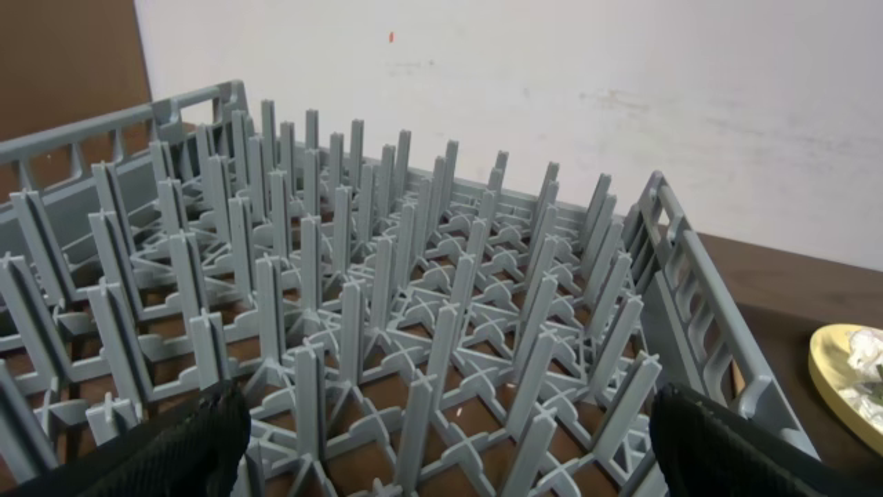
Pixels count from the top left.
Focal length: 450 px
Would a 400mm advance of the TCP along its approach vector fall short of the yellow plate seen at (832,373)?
no
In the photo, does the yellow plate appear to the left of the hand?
no
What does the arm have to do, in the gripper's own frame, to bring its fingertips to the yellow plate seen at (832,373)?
right 314mm, then down 176mm, then forward 208mm
